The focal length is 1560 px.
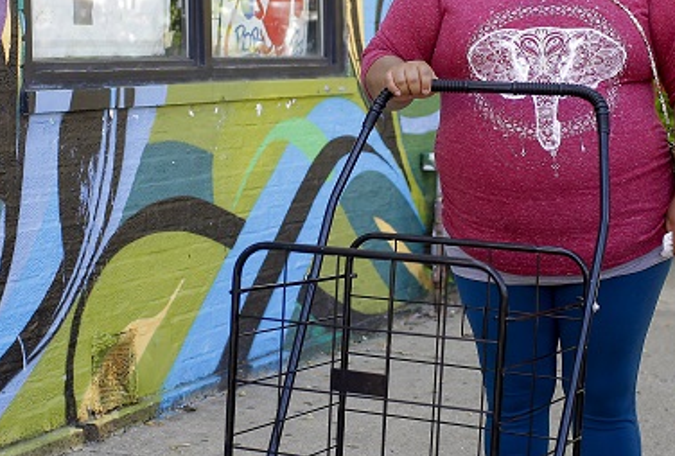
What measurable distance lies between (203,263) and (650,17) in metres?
2.89

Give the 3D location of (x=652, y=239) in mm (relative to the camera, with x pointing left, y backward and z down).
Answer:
(-766, -3790, 28)

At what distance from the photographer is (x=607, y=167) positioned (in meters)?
3.42

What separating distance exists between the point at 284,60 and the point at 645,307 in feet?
11.5

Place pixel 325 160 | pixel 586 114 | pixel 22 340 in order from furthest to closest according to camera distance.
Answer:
pixel 325 160
pixel 22 340
pixel 586 114

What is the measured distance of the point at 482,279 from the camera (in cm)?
383

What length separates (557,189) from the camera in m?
3.72

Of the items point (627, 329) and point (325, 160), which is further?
point (325, 160)

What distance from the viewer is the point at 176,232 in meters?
6.09

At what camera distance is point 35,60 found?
5.52 m

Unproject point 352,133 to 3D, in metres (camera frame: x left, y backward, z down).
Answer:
(-0.07, -7.40, -0.45)

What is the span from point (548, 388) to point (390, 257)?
2.99ft

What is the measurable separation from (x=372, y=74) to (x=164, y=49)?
2.70 meters

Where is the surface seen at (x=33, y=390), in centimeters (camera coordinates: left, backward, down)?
(105, -538, 56)

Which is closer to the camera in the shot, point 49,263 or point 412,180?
point 49,263

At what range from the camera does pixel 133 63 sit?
19.6 feet

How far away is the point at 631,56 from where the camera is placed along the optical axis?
3.73 m

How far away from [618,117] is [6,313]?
2394 millimetres

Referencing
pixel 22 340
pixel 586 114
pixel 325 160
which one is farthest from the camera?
pixel 325 160

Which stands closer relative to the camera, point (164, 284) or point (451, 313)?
point (164, 284)

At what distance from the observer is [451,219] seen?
394 cm

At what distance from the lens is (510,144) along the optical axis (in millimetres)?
3747

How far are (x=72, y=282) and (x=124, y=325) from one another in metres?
0.37
